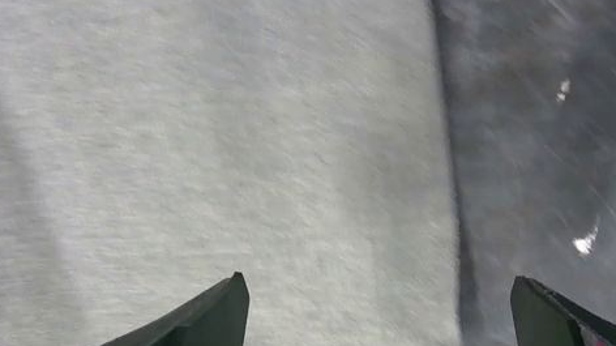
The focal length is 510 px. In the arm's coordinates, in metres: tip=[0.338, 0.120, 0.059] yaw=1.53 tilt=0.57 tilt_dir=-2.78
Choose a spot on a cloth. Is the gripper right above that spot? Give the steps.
Cloth: pixel (206, 80)
Where the gripper would land: (410, 230)
Gap right in the picture ≈ -0.077 m
Gap up in the picture ≈ 0.054 m
Picture right, in the arm's axes = (cos(yaw), sin(yaw)) = (cos(1.53), sin(1.53)) = (0.041, 0.999)
Picture up, in the arm's axes = (-sin(yaw), cos(yaw)) = (-0.999, 0.041)
Move = gap right × picture right + gap up × picture up = -0.077 × (0.041, 0.999) + 0.054 × (-0.999, 0.041) = (-0.057, -0.075) m
Goal = tip + move = (0.338, 0.120) + (-0.057, -0.075) = (0.281, 0.045) m
Length of the move = √((-0.057)² + (-0.075)²) = 0.094 m
Lined up (within 0.02 m)? 0.094 ≥ 0.02, so no
